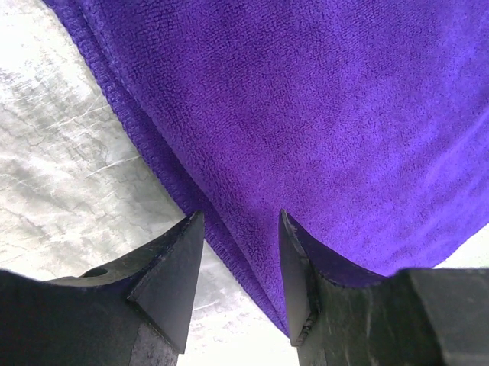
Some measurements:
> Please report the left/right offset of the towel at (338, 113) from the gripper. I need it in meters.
0.051 meters right
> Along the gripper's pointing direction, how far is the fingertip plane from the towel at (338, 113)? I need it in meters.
approx. 0.047 meters
